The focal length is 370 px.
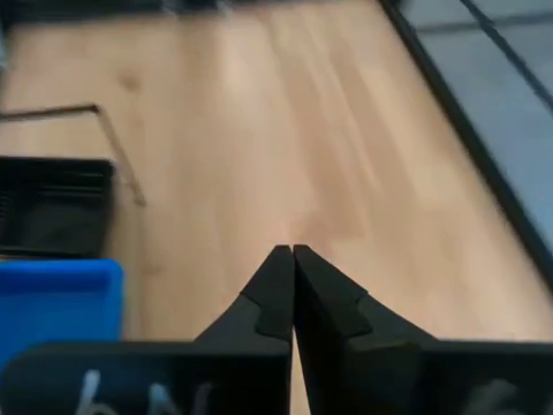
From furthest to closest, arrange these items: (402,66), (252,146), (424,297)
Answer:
(402,66) → (252,146) → (424,297)

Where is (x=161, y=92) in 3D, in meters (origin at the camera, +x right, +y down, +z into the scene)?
(-0.190, -0.189, 0.600)

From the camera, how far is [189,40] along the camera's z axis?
67.2 cm

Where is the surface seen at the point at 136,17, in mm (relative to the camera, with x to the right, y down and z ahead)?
(-269, -364, 691)

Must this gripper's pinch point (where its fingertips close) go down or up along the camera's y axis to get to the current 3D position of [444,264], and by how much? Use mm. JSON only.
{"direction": "down", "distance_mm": 55}

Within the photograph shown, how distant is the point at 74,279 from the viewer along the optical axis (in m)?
0.355

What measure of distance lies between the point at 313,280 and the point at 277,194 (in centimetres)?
43.9

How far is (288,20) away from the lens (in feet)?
2.376

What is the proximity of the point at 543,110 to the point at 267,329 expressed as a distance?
228.4cm

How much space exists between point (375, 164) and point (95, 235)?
39.8 centimetres

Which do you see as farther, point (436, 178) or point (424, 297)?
point (436, 178)

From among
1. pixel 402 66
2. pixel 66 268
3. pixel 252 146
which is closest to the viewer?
pixel 66 268

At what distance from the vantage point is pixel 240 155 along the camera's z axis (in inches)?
21.69

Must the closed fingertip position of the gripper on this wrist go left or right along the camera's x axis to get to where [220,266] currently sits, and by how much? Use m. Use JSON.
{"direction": "left", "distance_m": 0.073}

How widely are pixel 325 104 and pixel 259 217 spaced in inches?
9.43

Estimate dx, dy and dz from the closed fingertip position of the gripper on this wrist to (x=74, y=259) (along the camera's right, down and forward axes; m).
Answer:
(-0.199, 0.032, 0.236)

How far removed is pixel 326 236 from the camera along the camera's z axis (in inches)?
19.59

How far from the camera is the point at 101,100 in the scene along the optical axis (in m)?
0.579

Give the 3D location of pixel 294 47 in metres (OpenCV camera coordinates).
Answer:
(0.031, -0.292, 0.684)

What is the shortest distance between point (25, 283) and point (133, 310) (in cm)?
11.2

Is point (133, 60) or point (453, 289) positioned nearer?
point (453, 289)

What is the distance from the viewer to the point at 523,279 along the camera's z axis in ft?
1.638

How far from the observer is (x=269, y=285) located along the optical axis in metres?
0.081

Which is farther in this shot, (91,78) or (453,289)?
(91,78)

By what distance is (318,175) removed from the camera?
545 mm

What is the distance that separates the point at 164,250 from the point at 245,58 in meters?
0.387

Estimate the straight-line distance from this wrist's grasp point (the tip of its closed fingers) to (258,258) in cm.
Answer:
36.7
